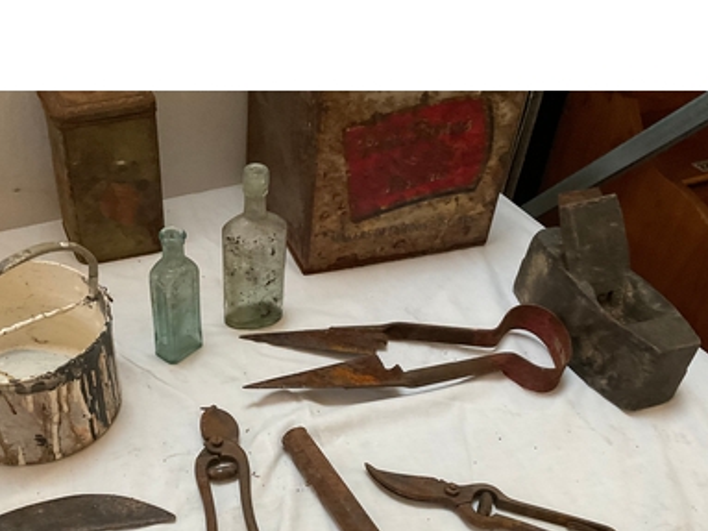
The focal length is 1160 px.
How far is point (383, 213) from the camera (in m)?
1.35
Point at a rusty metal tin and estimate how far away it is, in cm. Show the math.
Position in the image: (381, 169)
Endpoints: (248, 158), (511, 158)
Size in pixels = 511 - 248 = 263 px
True size ~ 30.0 cm
Distance = focal length * true size / size in pixels = 1160 * 30.0 / 263 = 132.3 cm
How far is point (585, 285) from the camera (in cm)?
122.2
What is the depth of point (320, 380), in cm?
119.9
